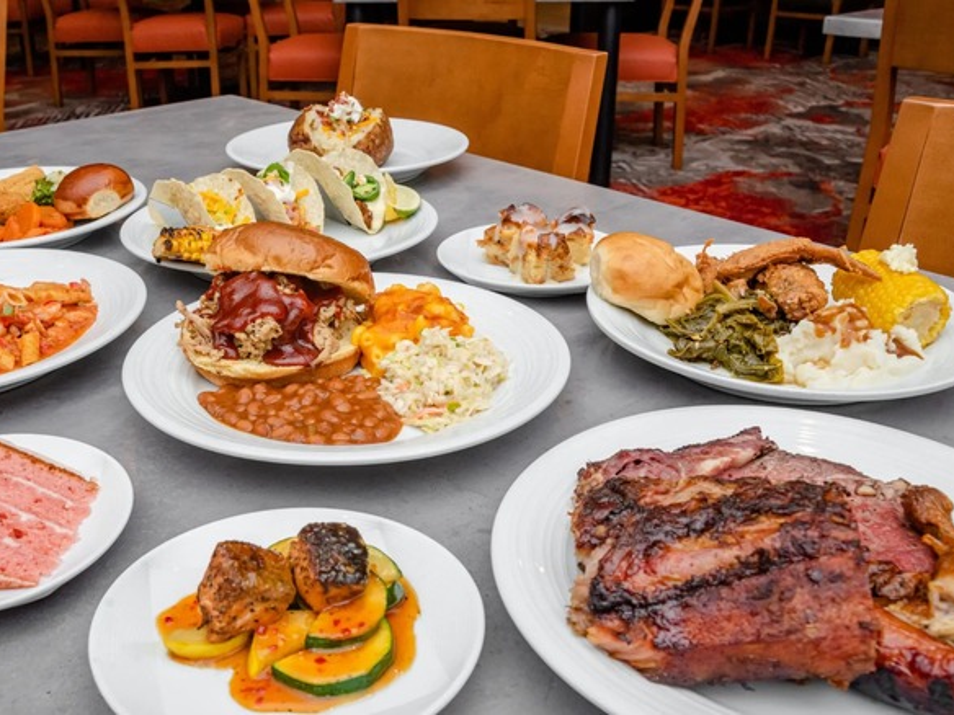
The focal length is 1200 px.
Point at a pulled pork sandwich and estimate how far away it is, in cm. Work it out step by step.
Position in the image: (276, 307)
Edge pixels: (180, 348), (368, 268)
Size in pixels = sqrt((368 - 180)**2 + (348 - 268)**2) = 204 px
True size ~ 13.1 cm
Depth = focal length * true size / size in pixels = 1200 * 13.1 / 204 = 77.1 cm
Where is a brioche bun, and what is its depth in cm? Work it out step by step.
Position in the image: (291, 257)
Edge pixels: (214, 240), (373, 275)
Size in pixels = sqrt((373 - 214)**2 + (275 - 240)**2) = 163 px
True size ~ 10.5 cm
Depth = focal length * true size / size in pixels = 1200 * 10.5 / 163 = 77.3 cm
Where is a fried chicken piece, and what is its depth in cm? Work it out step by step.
Position in the image: (776, 257)
Edge pixels: (698, 263), (871, 268)
Size in pixels = sqrt((871 - 698)**2 + (268 - 263)**2) = 173 px
True size ~ 11.3 cm
Depth = focal length * true size / size in pixels = 1200 * 11.3 / 173 = 78.4 cm
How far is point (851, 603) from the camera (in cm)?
47.2
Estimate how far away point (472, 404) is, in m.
0.69
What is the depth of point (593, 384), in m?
0.74
